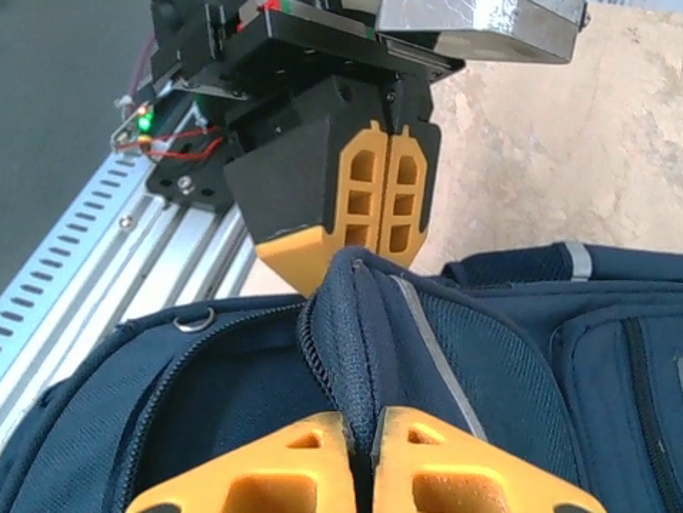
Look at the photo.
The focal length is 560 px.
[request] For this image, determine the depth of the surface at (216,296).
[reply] 38.4 cm
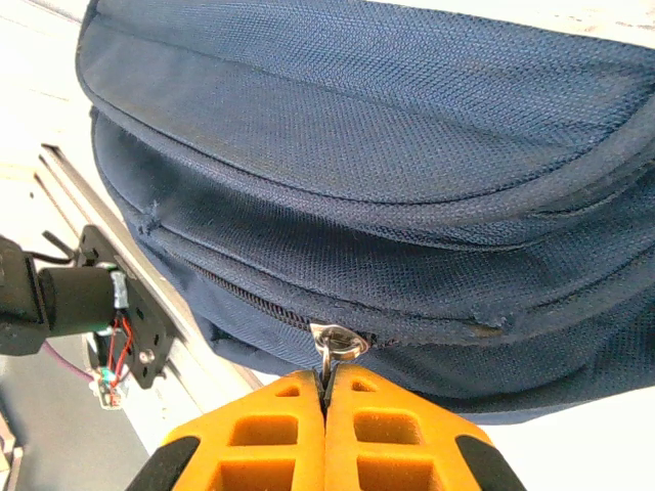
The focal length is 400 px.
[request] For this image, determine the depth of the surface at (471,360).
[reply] 11.4 cm
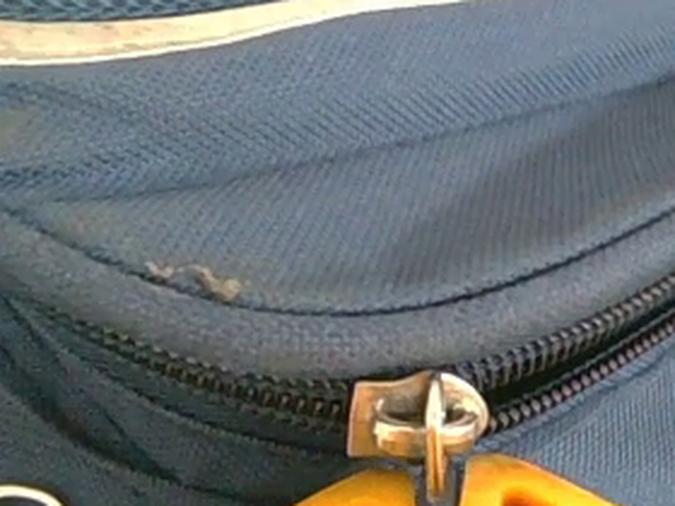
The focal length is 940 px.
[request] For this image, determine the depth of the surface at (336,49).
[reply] 11.9 cm
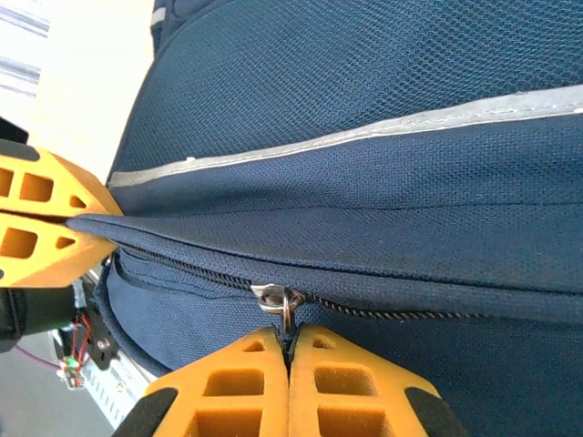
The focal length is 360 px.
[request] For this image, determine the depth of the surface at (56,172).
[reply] 13.6 cm
